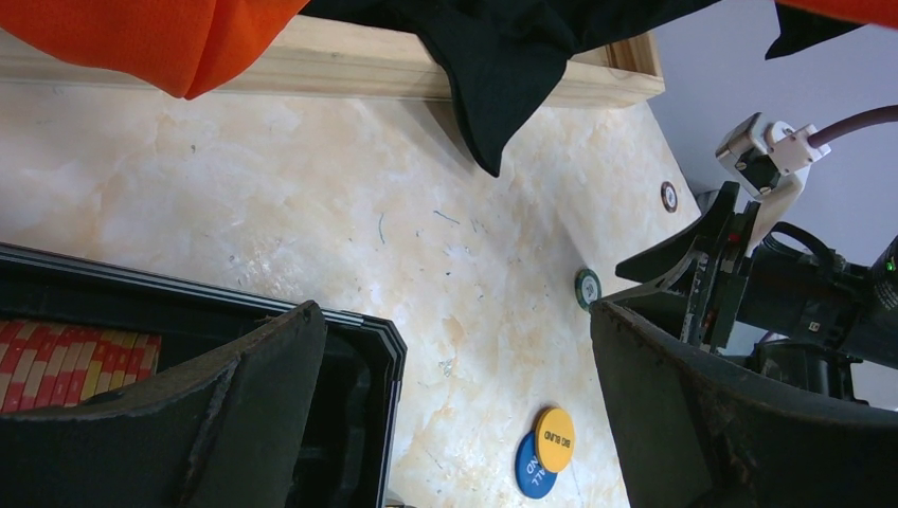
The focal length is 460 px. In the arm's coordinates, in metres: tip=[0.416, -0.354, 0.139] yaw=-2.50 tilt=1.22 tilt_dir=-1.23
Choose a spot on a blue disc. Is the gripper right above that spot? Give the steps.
Blue disc: pixel (534, 478)
Going straight down, the gripper lands at: (356, 328)
Offset right in the image: about 0.180 m
Offset up in the image: about -0.098 m
Image right, in the arm's axes = (cos(yaw), sin(yaw)) = (cos(-2.50), sin(-2.50)) = (-0.801, -0.598)
Image up, in the arm's axes = (-sin(yaw), cos(yaw)) = (0.598, -0.801)
Move = offset right * image right + offset up * image up = 0.180 * (-0.801, -0.598) + (-0.098) * (0.598, -0.801) = (-0.203, -0.029) m
New position = tip + move = (0.416, -0.354) + (-0.203, -0.029) = (0.213, -0.383) m
Distance to move = sqrt((-0.203)^2 + (-0.029)^2) = 0.205 m
Lined up (within 0.02 m)? 0.205 >= 0.02, so no
